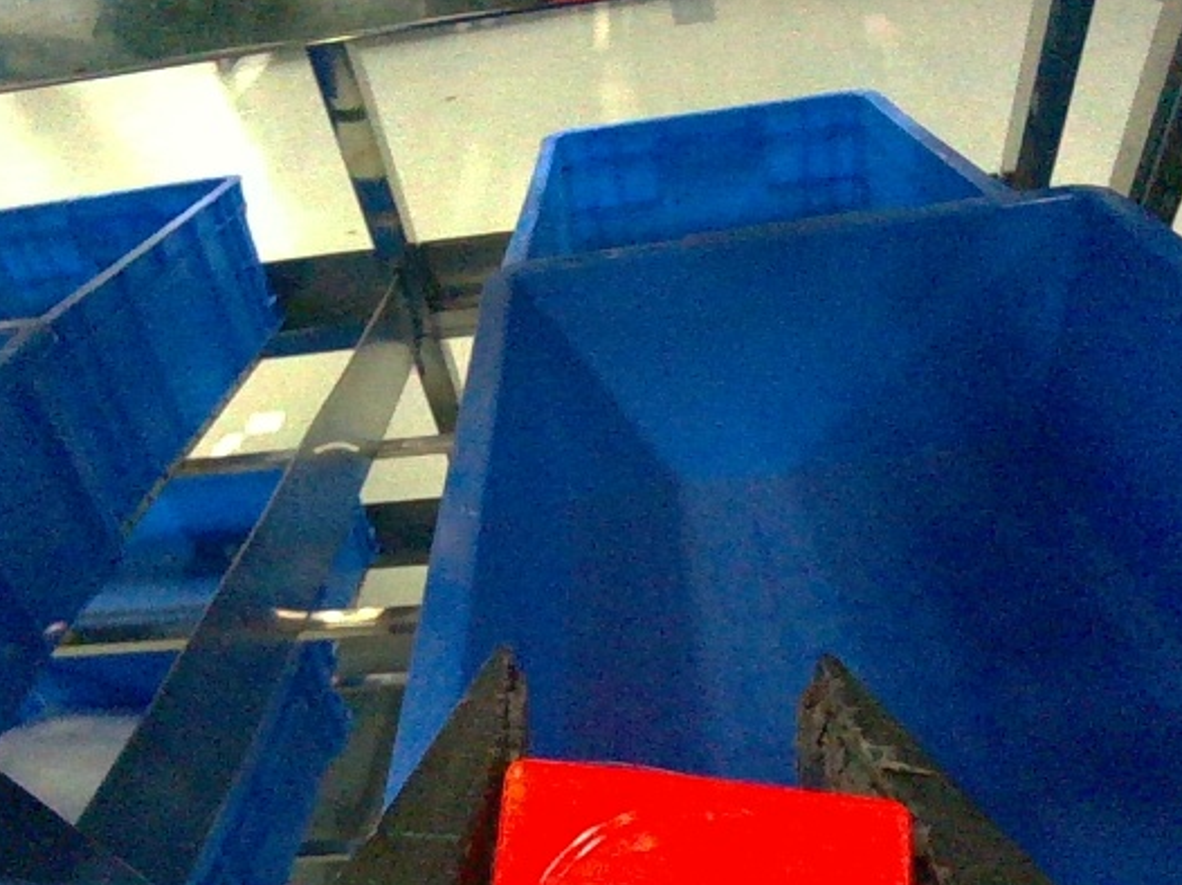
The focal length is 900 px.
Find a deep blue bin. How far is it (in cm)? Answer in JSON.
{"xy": [650, 180], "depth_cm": 91.4}
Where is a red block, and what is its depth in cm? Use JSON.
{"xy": [641, 881], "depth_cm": 6.7}
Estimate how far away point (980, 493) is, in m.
0.56
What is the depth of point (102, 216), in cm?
97.7
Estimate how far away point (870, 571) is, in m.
0.53
